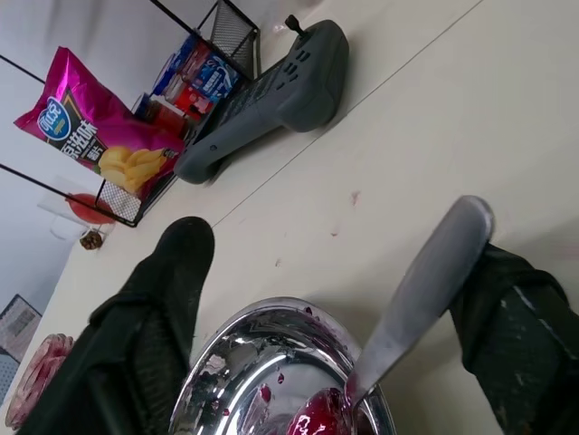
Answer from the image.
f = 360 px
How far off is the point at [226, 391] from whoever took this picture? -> Looks like 197 mm.
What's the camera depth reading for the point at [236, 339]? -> I'd estimate 194 mm.
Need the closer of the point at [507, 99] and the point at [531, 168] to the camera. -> Should be the point at [531, 168].
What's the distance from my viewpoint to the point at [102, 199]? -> It's roughly 550 mm from the lens.
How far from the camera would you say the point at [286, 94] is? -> Roughly 246 mm from the viewpoint.
